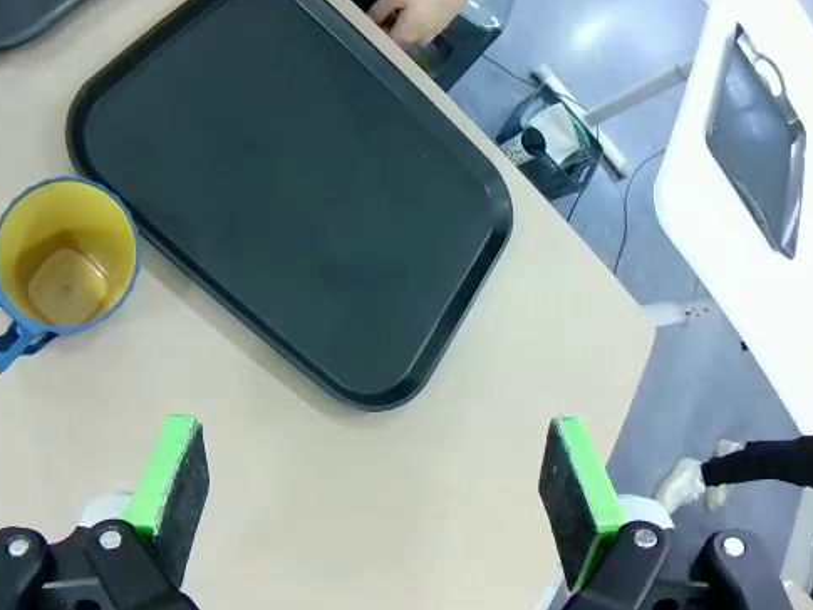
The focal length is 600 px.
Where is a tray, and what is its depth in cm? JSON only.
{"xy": [267, 146], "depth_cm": 46.2}
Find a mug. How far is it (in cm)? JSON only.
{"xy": [66, 238], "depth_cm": 35.4}
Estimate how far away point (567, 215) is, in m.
1.873
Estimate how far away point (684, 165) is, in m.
0.757
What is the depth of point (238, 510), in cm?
39.3
